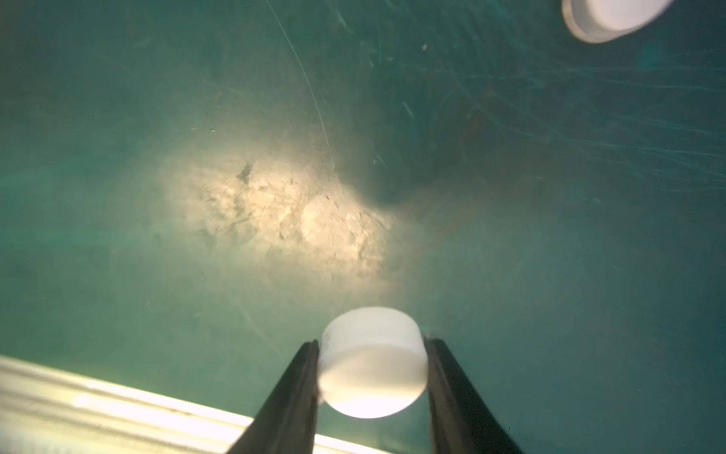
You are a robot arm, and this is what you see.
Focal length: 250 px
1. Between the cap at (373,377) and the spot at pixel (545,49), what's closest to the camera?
The cap at (373,377).
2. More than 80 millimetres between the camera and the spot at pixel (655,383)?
Yes.
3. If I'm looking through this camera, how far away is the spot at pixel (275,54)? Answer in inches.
Roughly 5.1 inches.
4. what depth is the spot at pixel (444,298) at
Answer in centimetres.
Roughly 17.9 centimetres.
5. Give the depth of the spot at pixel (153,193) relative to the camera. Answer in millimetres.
Roughly 156 millimetres.
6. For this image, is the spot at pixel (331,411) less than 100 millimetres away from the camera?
No.
